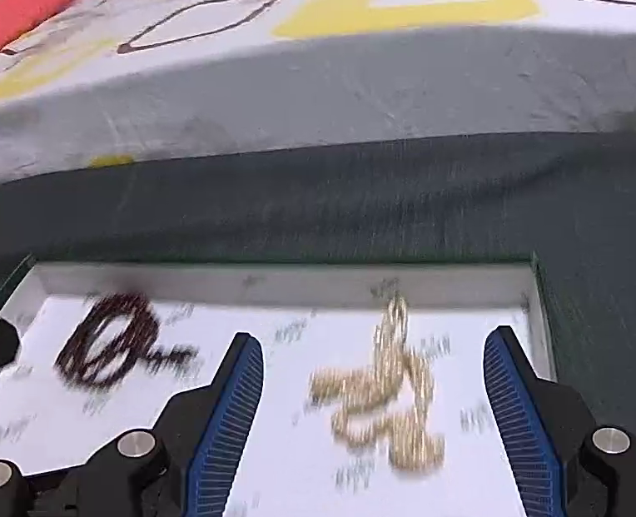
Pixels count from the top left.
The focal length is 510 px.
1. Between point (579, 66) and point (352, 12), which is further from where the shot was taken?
point (352, 12)
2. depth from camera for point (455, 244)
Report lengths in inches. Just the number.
12.3
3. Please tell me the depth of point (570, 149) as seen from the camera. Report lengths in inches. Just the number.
14.1
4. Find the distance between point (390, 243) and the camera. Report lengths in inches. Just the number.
12.9
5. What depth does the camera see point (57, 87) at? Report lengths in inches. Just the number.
21.4
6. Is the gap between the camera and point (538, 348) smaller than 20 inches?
yes
